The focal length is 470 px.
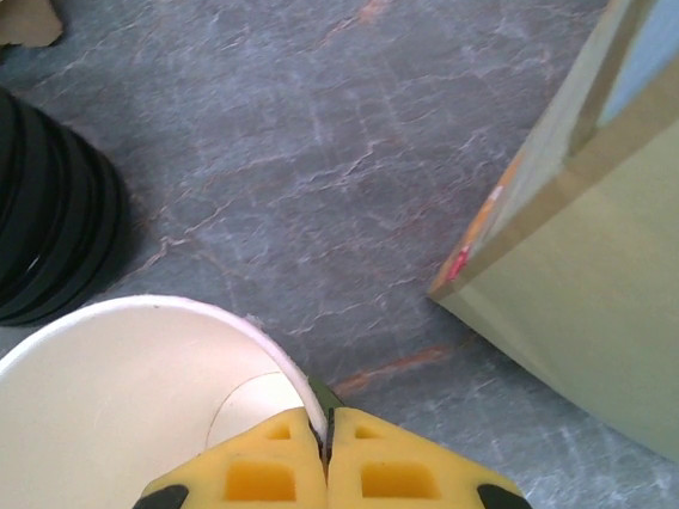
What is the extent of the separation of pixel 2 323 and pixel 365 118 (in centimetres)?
17.5

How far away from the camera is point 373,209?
0.208 meters

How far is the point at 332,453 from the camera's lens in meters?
0.072

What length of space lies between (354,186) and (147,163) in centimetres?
10.4

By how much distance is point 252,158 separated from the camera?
221mm

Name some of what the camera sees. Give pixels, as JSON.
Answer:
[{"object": "paper bag", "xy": [612, 284]}, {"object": "lidless coffee cup", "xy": [110, 404]}]

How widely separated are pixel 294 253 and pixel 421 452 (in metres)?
0.143

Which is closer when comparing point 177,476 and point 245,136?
point 177,476

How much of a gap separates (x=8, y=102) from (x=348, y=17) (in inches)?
6.04

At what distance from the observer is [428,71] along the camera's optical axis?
219 mm

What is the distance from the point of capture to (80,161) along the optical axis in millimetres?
178

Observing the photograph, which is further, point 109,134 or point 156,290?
point 109,134

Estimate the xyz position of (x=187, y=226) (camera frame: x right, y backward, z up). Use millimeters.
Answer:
(-72, -218, 13)

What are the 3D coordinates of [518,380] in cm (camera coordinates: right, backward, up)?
(7.1, -18.6, -5.0)

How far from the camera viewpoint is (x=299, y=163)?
218 millimetres

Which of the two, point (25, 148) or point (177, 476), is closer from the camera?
point (177, 476)

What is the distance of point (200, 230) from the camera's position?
0.713 ft

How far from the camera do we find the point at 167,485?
64 millimetres
